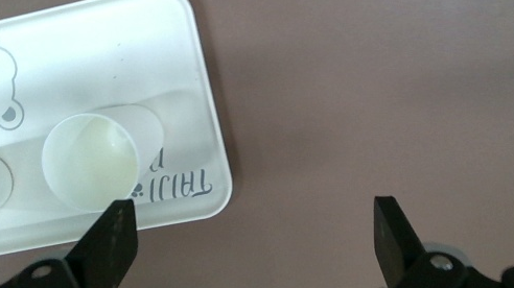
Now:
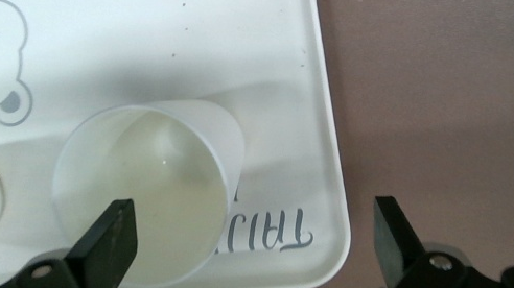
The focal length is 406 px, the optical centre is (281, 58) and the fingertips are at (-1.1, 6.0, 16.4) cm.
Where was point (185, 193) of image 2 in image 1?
[127, 164]
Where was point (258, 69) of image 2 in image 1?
[168, 82]
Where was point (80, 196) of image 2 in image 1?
[60, 173]
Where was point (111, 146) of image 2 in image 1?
[75, 138]
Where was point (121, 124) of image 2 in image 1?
[81, 124]
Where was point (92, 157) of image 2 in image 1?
[64, 145]
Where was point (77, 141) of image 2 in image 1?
[54, 137]
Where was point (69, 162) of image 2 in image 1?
[50, 151]
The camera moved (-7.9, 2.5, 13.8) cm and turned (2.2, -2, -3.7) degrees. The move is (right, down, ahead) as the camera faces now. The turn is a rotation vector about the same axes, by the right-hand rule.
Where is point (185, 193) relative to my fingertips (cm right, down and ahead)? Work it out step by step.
Match in image 1: (127, 164)
Lens distortion: small
With the camera's turn undone = (127, 164) rotated by (-2.2, 2, 3.7) degrees = (135, 170)
Parallax in x = 135 - 185 = -50 px
Pixels from centre = 135 - 281 = -146 px
Depth = (focal length * move right - pixels from centre * move ahead) / parallax = (406 * (-7.9) - (-146) * 13.8) / (-50) = (-3207.4 - (-2014.8)) / (-50) = -1192.6 / (-50) = 23.9 cm
Right of the camera = (x - centre x) * depth / focal length = (185 - 281) * 23.9 / 406 = -5.7 cm
Down from the camera = (y - centre y) * depth / focal length = (193 - 58) * 23.9 / 406 = 7.9 cm
Offset = (right, down, depth) - fingertips = (-5.7, 7.9, 23.9) - (-1.1, 6.0, 16.4) = (-4.6, 1.9, 7.5) cm
Would the fingertips close on that exact spot? no
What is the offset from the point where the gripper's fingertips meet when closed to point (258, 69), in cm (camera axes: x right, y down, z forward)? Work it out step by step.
Match in image 1: (168, 82)
Lens distortion: small
With the camera's turn undone = (168, 82) rotated by (-2.2, 2, 3.7) degrees = (181, 91)
Parallax in x = 181 - 258 = -77 px
Pixels from centre = 181 - 281 = -100 px
Depth = (focal length * move right - pixels from centre * move ahead) / parallax = (406 * (-7.9) - (-100) * 13.8) / (-77) = (-3207.4 - (-1380)) / (-77) = -1827.4 / (-77) = 23.7 cm
Right of the camera = (x - centre x) * depth / focal length = (258 - 281) * 23.7 / 406 = -1.3 cm
Down from the camera = (y - centre y) * depth / focal length = (69 - 58) * 23.7 / 406 = 0.6 cm
Offset = (right, down, depth) - fingertips = (-1.3, 0.6, 23.7) - (-1.1, 6.0, 16.4) = (-0.2, -5.4, 7.3) cm
Would the fingertips close on that exact spot? no
